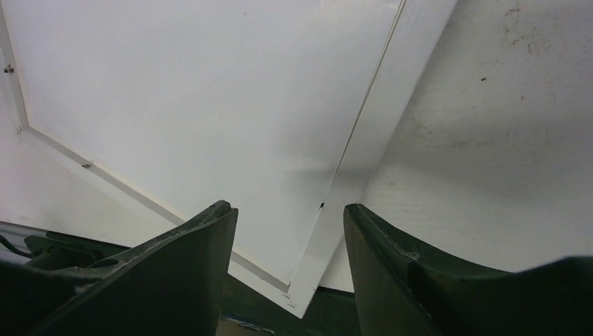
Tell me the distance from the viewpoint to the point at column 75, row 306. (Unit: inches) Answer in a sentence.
The distance between the lens and the point at column 75, row 306 is 1.9 in.

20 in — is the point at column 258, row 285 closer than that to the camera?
Yes

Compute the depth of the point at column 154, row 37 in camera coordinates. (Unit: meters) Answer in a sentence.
The camera is separated from the point at column 154, row 37 by 0.202 m.

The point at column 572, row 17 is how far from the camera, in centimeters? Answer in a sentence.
The range from the camera to the point at column 572, row 17 is 11.7 cm.

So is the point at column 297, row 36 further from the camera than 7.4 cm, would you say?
Yes

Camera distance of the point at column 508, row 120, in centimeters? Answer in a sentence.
The depth of the point at column 508, row 120 is 14.1 cm.

